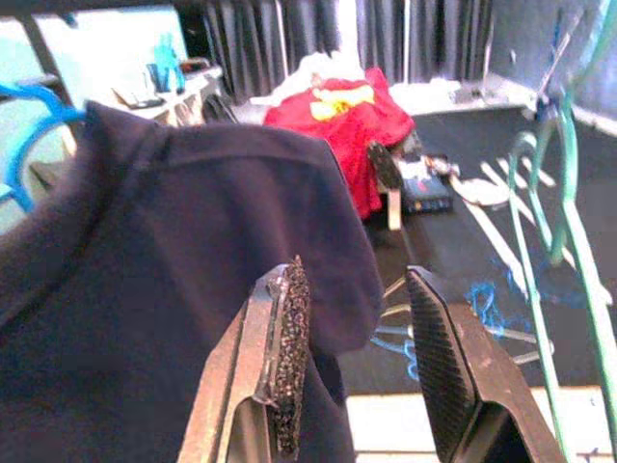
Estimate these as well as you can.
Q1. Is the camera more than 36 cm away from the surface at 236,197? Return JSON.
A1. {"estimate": false}

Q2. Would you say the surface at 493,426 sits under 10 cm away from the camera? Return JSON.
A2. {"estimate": true}

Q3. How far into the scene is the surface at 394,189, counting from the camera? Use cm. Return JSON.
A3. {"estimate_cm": 113.4}

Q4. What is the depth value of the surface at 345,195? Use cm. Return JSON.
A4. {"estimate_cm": 32.0}

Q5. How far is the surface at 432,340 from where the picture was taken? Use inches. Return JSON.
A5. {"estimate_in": 3.4}

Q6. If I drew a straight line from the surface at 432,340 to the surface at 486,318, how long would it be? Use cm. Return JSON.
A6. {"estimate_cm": 106.7}

